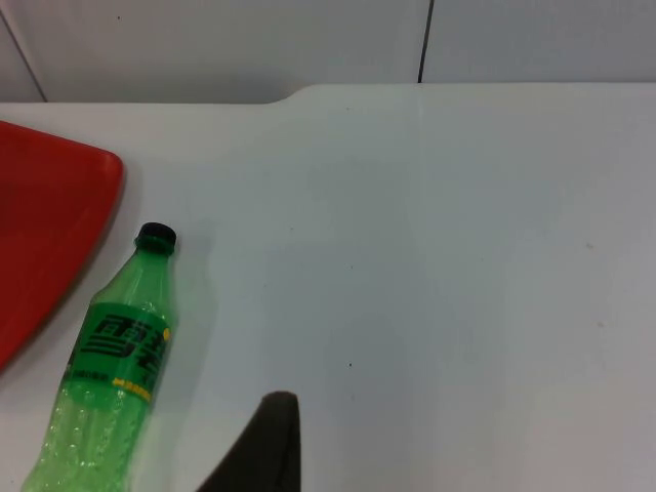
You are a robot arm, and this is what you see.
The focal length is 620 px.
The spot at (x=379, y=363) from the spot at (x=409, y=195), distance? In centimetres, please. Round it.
Around 17 cm
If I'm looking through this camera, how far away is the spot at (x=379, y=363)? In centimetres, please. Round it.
Around 49 cm
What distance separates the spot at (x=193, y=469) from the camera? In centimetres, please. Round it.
Around 44 cm
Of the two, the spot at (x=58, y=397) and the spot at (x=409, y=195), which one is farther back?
The spot at (x=409, y=195)
